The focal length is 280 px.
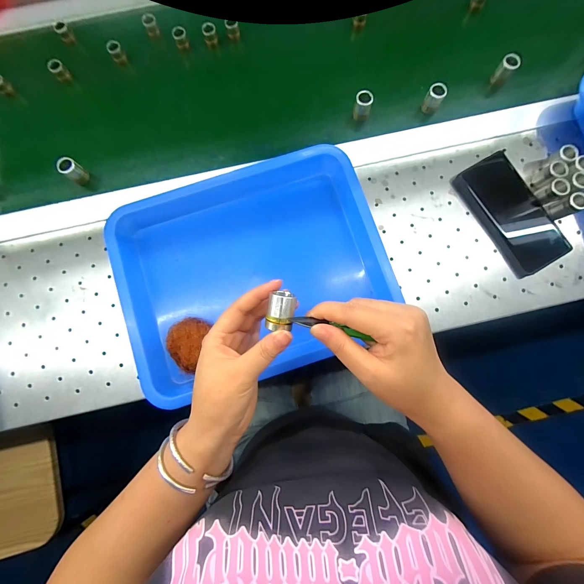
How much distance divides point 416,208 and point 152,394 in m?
0.409

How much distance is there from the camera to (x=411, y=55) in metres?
0.444

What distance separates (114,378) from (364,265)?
0.352 m

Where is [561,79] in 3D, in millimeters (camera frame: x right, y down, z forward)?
(411, -324, 427)

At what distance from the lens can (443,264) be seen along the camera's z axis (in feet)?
1.228

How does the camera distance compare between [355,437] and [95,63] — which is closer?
[355,437]

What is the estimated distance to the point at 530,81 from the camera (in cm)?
43.2

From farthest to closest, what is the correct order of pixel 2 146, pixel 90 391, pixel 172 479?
1. pixel 2 146
2. pixel 90 391
3. pixel 172 479

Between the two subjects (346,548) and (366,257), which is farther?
(366,257)

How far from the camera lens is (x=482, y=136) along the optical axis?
1.322 ft

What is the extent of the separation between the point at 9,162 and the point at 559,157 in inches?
29.91

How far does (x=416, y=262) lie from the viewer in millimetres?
375

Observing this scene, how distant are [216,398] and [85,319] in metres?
0.266

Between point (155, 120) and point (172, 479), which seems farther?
point (155, 120)

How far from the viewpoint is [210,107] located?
0.423 metres

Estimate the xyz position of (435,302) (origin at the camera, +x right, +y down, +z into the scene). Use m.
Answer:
(0.188, 0.013, 0.365)

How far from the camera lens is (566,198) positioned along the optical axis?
359mm

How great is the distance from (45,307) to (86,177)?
18.7cm

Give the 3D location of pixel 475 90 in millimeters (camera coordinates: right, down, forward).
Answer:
(277, -305, 423)

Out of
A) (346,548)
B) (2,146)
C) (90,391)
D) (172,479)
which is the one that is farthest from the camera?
(2,146)

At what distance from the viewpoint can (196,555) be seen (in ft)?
0.645

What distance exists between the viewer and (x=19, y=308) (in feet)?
1.198

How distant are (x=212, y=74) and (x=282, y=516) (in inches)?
22.43
